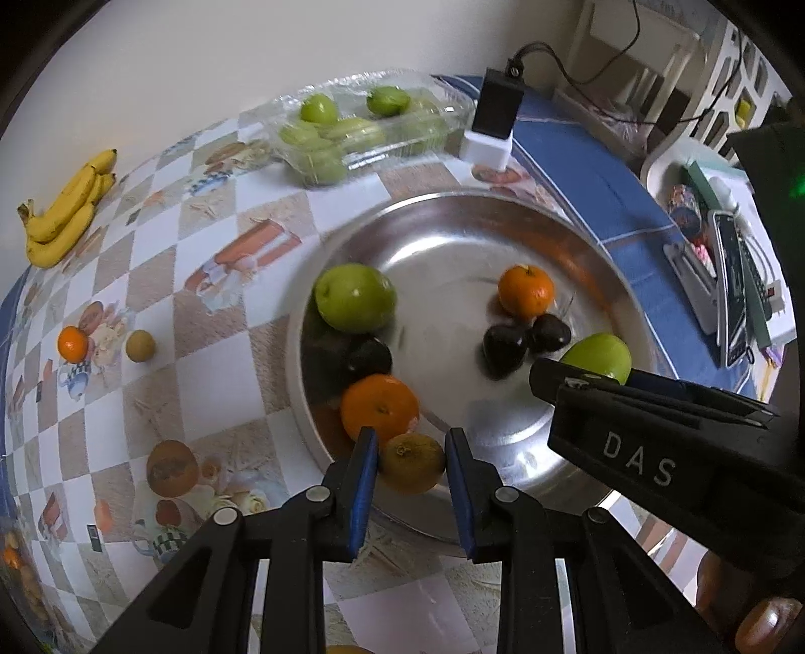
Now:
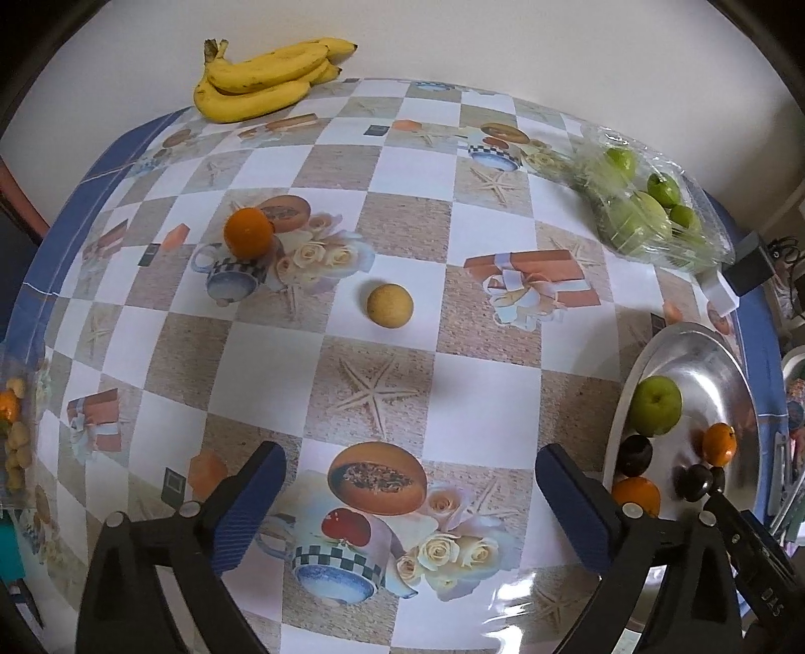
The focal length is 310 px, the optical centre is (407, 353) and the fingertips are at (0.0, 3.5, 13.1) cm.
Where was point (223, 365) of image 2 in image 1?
[87, 438]
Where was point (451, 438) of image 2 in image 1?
[200, 419]
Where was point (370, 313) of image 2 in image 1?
[132, 358]
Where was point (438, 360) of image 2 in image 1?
[178, 366]
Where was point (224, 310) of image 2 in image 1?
[79, 403]
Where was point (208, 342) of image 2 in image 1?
[78, 428]
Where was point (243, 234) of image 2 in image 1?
[68, 348]
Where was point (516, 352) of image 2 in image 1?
[226, 328]
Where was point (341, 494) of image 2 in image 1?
[157, 490]
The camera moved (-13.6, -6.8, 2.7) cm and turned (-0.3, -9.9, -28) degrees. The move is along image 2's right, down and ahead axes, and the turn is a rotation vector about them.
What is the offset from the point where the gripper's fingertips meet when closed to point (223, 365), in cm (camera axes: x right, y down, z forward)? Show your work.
Match in image 1: (87, 438)
Lens distortion: too large to triangulate
Depth by eye ≈ 16.9 cm
Right of the camera ≈ -11.5 cm
Down from the camera ≈ 0.8 cm
From the fingertips = (right, down, depth) - fingertips = (-11.5, 0.8, 16.9) - (0.0, 3.5, 13.1) = (-11.5, -2.7, 3.8) cm
Would the fingertips close on that exact spot? no
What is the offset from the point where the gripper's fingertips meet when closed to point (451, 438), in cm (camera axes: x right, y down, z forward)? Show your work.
Match in image 1: (200, 419)
Lens distortion: too large to triangulate
Depth by eye ≈ 16.3 cm
Right of the camera = (x - centre x) × depth / focal length = (451 - 407) × 16.3 / 310 = 2.3 cm
Down from the camera = (y - centre y) × depth / focal length = (438 - 353) × 16.3 / 310 = 4.5 cm
From the fingertips = (right, down, depth) - fingertips = (2.3, 4.5, 16.3) - (0.0, 3.5, 13.1) = (2.3, 1.0, 3.2) cm
Would the fingertips close on that exact spot? no
